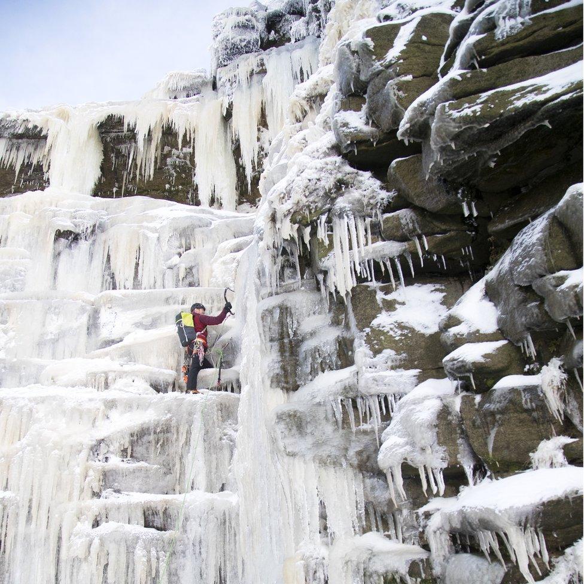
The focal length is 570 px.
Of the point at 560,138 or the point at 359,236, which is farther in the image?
the point at 359,236

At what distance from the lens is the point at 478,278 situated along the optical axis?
566 cm

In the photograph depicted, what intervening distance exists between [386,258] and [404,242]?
241 millimetres

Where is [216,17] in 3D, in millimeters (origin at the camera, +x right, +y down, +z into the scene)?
(-2323, -8438, 17453)

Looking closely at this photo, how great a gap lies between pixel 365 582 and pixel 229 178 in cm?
1290

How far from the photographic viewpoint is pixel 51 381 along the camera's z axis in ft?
27.0

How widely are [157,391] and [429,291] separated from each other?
4527 millimetres

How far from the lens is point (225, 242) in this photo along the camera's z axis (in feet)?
38.2

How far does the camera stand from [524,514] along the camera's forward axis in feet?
11.7

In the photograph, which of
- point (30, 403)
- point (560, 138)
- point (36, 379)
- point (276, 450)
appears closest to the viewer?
point (560, 138)

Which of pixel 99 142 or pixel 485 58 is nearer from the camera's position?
pixel 485 58

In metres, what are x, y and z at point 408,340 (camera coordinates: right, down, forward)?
(1.09, 0.45, 5.30)

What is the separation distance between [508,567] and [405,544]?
1.11m

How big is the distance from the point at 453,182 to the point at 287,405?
262 centimetres

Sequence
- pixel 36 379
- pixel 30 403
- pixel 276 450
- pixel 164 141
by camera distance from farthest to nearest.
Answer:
pixel 164 141 → pixel 36 379 → pixel 30 403 → pixel 276 450

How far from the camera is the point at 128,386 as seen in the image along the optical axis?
310 inches

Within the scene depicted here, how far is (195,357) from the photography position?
324 inches

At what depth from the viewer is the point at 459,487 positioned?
4.66 m

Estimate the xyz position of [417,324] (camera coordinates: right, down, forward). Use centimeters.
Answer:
(118, 30, 538)

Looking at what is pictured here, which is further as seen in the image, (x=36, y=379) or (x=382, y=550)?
(x=36, y=379)

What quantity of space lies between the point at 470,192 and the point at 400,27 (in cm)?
205

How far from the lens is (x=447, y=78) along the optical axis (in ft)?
15.3

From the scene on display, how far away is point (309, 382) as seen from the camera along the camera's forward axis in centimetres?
588
